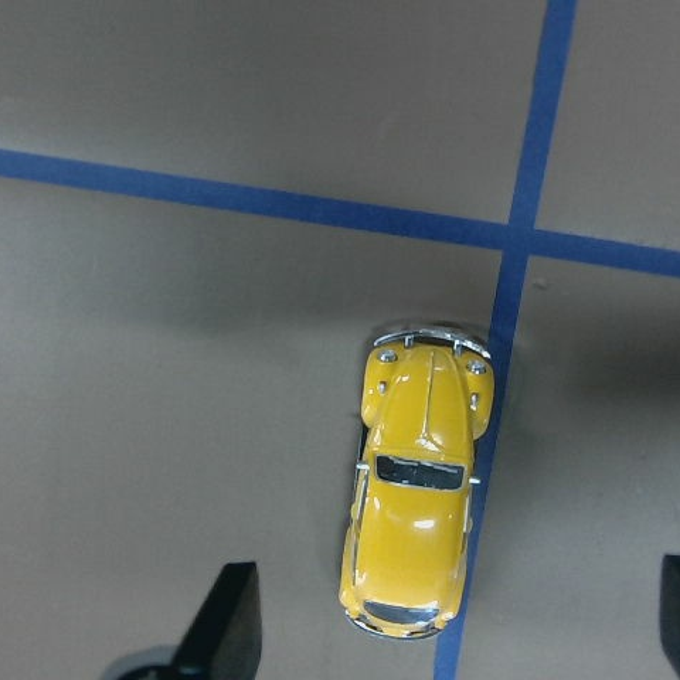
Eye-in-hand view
By how much should the gripper move forward to bring its tips level with the yellow beetle car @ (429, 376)? Round it.
Answer: around 7 cm
